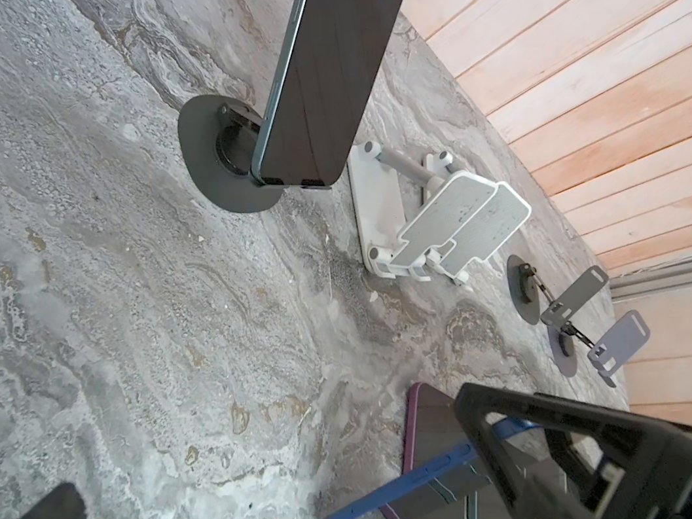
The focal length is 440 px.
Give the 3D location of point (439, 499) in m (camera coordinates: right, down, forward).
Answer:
(0.046, 0.115, 0.234)

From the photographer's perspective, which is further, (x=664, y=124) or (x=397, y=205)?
(x=664, y=124)

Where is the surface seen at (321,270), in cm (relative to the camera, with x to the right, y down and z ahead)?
(-2.1, 0.8, 33.2)

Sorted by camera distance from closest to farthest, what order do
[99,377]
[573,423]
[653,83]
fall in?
1. [573,423]
2. [99,377]
3. [653,83]

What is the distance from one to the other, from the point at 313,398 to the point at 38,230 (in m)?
0.188

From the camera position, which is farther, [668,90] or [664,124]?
[664,124]

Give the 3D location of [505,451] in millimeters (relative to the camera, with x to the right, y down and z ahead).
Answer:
(68, 78, 202)

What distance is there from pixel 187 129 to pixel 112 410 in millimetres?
163

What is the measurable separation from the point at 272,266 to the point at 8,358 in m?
0.158

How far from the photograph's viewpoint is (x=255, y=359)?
0.883ft

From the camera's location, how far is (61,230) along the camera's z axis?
0.674ft

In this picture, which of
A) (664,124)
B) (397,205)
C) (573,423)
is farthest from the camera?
(664,124)

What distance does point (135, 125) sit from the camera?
0.250 m

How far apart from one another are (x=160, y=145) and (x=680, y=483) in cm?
27.4

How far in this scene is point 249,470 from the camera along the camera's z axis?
0.248 meters

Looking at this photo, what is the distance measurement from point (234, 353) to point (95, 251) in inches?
3.75

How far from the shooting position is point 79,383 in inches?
7.68

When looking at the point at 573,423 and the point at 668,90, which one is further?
the point at 668,90

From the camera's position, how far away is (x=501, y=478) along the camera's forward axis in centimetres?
19.3

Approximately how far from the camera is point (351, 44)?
0.240 meters

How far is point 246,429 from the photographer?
25.3cm

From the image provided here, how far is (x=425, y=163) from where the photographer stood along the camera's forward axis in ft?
1.584

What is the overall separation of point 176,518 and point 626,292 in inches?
36.45
